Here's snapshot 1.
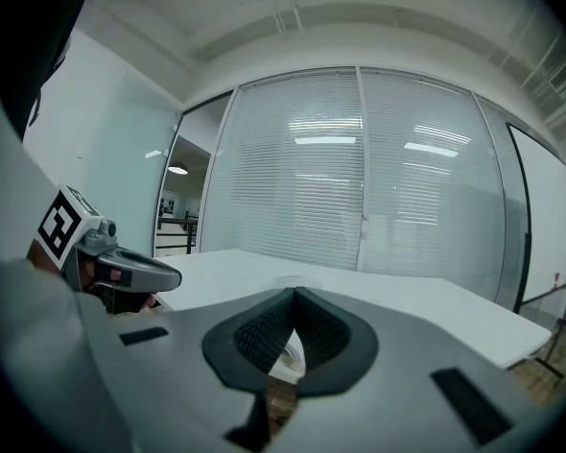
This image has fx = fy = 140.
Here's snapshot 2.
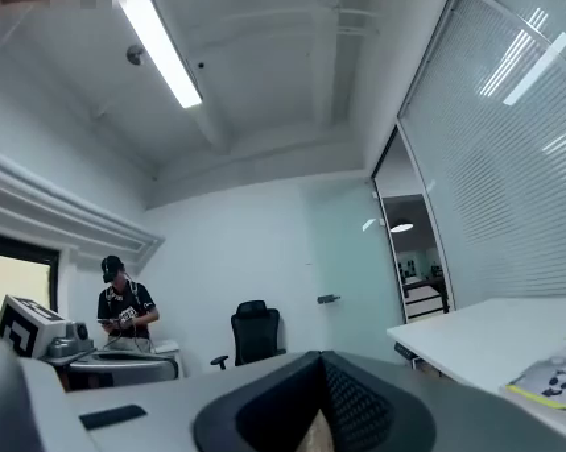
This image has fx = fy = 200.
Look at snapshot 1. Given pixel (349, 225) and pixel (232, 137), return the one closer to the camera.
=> Pixel (349, 225).
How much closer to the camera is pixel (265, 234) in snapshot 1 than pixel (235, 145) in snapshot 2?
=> 1862 millimeters.
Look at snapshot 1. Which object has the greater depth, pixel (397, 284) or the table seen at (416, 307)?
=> Pixel (397, 284).
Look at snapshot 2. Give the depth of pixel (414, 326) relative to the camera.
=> ~602 millimeters.
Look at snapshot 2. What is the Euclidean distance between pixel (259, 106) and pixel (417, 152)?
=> ~1987 millimeters.
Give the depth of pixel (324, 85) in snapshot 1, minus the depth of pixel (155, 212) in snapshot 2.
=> -1804 millimeters.
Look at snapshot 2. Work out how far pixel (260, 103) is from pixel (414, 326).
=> ~2736 millimeters.
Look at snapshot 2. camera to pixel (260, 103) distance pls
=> ~2377 millimeters.
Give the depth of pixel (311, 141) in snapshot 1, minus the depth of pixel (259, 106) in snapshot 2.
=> -1626 millimeters.
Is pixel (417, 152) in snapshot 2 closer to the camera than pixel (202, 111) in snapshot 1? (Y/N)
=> Y.
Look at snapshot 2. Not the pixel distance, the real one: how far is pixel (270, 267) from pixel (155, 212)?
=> ~1782 millimeters.
